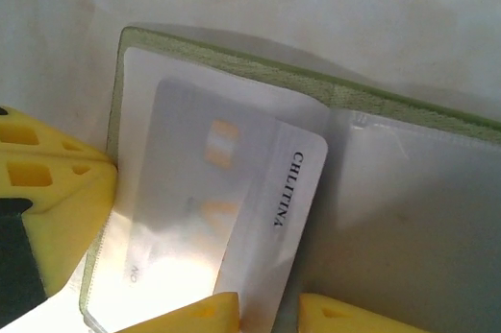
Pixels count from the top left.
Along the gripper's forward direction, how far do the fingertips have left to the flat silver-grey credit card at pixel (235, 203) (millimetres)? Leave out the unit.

16

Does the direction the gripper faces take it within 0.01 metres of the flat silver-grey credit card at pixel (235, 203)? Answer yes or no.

No.

